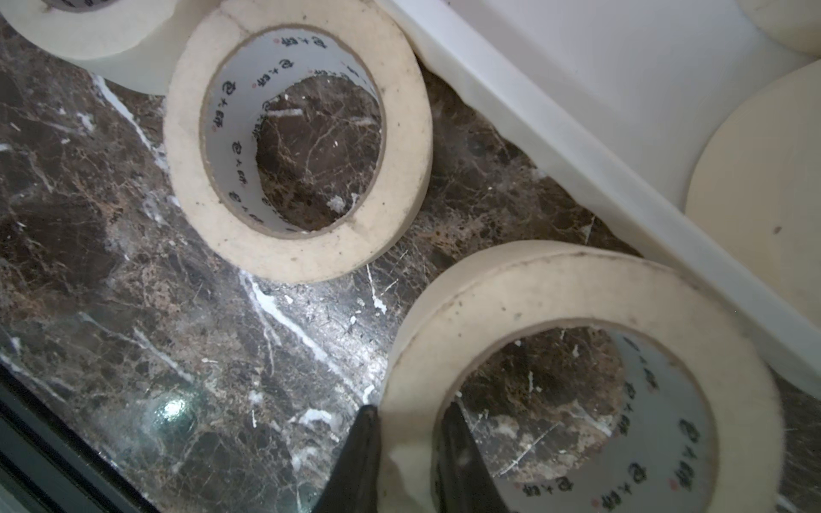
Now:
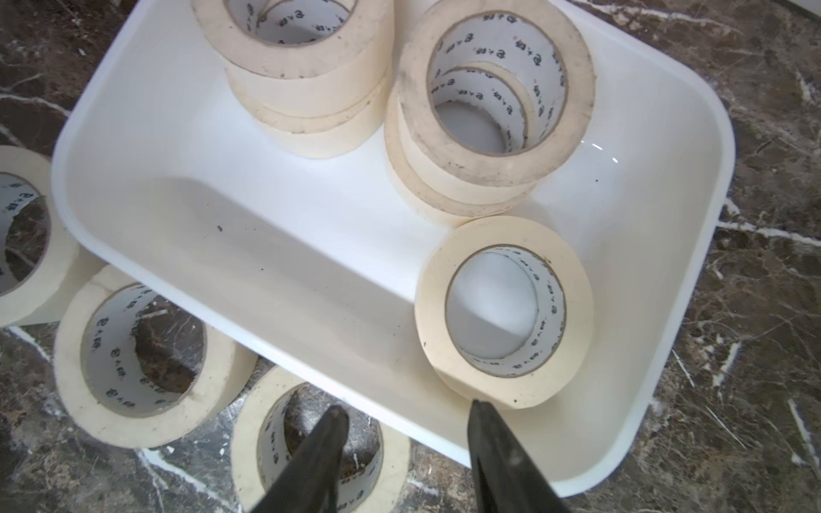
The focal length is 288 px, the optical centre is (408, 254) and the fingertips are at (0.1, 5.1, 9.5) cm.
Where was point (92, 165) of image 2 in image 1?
out of view
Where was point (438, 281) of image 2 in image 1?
out of view
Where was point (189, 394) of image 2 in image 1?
[348, 221]
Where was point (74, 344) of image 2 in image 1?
[191, 107]
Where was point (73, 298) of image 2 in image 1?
[192, 36]
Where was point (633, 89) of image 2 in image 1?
out of view
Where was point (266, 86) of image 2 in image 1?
out of view
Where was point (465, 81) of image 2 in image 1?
out of view
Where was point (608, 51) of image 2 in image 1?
out of view
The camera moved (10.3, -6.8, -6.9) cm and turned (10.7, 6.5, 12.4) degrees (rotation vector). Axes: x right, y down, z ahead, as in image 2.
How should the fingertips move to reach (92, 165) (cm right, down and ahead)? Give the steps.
Same point in image 1: out of view, so can't triangulate
Depth ≈ 16.9 cm
Right of the camera ≈ -18.7 cm
Down from the camera ≈ -4.9 cm
Offset = (right, down, depth) - fingertips = (-18.7, -4.9, 16.9) - (0.1, 5.1, 9.5) = (-18.8, -10.0, 7.4) cm
Between the fingers? no
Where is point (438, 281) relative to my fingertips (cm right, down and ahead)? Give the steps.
Same point in image 1: out of view, so can't triangulate
Depth ≈ 19.0 cm
Right of the camera ≈ 1.9 cm
Down from the camera ≈ 1.6 cm
Offset = (right, down, depth) - fingertips = (1.9, 1.6, 19.0) - (0.1, 5.1, 9.5) = (1.8, -3.5, 9.5) cm
Between the fingers? no
